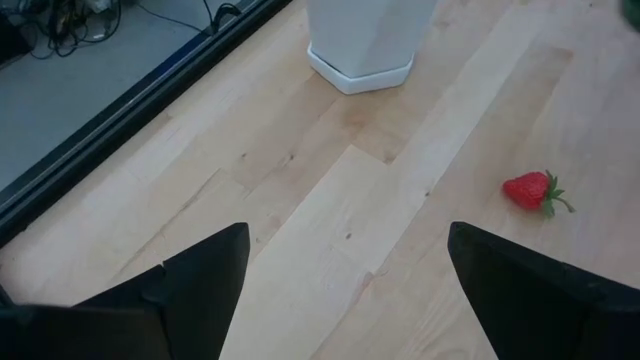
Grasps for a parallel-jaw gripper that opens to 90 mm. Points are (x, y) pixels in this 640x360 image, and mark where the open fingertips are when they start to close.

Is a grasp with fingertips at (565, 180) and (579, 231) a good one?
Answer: No

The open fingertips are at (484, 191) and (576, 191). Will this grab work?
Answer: Yes

